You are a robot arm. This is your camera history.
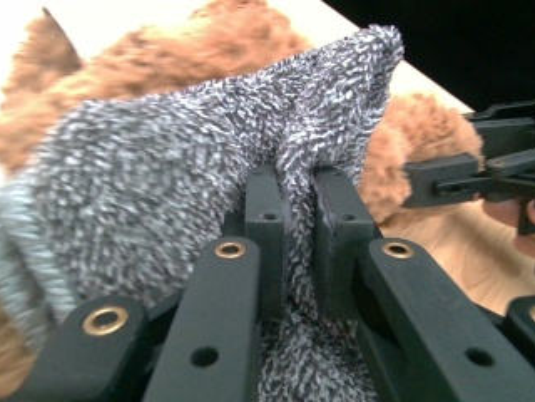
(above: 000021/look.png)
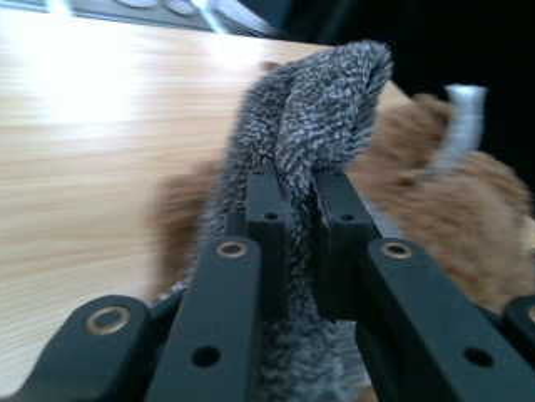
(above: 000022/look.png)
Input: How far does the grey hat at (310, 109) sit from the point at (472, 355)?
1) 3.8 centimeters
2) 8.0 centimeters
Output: 2)
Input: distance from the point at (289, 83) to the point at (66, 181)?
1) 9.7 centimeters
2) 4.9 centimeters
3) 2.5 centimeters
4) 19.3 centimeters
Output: 4)
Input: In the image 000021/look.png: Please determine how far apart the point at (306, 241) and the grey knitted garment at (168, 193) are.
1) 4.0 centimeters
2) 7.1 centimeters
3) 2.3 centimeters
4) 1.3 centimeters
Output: 1)
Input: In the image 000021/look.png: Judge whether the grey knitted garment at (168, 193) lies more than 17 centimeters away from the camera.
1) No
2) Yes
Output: 1)
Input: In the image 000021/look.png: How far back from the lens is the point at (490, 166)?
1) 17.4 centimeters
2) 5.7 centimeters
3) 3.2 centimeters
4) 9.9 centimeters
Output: 1)
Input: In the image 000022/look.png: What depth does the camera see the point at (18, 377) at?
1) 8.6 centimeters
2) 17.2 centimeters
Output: 2)
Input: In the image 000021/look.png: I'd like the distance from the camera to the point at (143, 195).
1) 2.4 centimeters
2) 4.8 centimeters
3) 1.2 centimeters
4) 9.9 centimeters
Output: 4)
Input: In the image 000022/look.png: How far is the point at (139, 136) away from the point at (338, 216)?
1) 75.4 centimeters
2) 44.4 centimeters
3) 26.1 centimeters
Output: 3)
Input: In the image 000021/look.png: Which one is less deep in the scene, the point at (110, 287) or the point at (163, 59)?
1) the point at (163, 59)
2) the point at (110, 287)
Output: 2)
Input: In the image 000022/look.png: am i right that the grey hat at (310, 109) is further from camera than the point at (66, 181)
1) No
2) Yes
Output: 1)
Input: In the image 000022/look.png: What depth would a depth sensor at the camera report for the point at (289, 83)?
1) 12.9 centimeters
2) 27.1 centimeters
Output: 1)
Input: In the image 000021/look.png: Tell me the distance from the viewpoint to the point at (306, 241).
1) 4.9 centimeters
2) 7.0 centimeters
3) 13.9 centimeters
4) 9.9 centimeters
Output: 4)
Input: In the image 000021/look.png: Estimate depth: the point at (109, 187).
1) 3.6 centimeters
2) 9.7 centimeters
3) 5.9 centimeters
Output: 2)
